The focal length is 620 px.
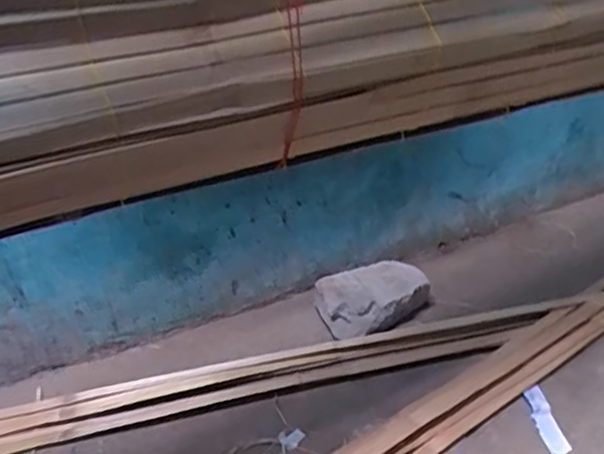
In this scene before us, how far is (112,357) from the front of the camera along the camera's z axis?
1.07m

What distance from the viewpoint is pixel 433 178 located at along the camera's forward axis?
4.016ft

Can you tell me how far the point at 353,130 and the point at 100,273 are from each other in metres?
0.58

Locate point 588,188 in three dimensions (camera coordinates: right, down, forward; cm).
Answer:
(69.2, -9.4, 150.7)

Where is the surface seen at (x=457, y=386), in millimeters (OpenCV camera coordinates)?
(243, 248, 971)

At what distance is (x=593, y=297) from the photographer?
1140 mm

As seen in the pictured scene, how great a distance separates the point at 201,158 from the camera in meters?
0.53

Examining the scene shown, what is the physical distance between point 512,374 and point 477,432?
4.91 inches

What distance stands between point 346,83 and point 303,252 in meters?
0.69

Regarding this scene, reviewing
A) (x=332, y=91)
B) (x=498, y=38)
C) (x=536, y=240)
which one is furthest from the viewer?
(x=536, y=240)

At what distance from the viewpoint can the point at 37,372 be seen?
101.7cm

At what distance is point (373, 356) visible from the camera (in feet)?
3.46

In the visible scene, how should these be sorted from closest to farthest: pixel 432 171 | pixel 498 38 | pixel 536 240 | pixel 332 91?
1. pixel 332 91
2. pixel 498 38
3. pixel 432 171
4. pixel 536 240

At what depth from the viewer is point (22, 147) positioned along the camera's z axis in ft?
1.42

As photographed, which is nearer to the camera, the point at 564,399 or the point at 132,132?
the point at 132,132

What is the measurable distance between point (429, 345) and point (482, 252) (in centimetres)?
36.5

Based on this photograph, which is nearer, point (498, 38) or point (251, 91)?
point (251, 91)

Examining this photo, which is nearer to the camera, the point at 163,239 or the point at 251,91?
the point at 251,91

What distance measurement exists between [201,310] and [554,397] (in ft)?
2.00

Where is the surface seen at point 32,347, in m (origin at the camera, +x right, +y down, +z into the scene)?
(-0.433, 0.193, 1.002)

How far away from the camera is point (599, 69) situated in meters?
0.73

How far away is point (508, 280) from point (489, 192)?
0.645 feet

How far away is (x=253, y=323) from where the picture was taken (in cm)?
114.5
